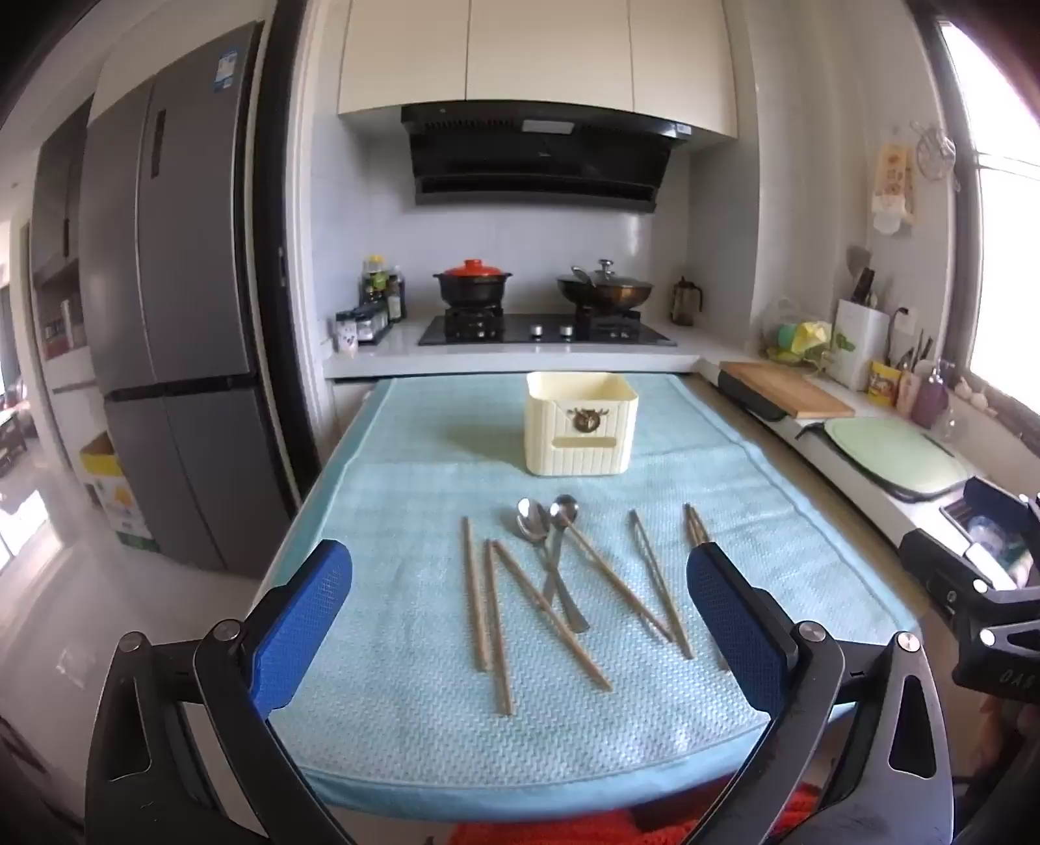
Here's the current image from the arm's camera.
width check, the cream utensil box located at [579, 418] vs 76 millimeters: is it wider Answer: yep
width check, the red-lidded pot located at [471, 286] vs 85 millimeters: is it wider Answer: yep
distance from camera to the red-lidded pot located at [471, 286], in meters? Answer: 1.14 meters
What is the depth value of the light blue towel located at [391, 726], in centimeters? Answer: 25 centimeters
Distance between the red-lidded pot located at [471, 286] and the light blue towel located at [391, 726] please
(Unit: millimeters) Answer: 1112 millimeters
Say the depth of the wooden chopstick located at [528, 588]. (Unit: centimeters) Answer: 41 centimeters
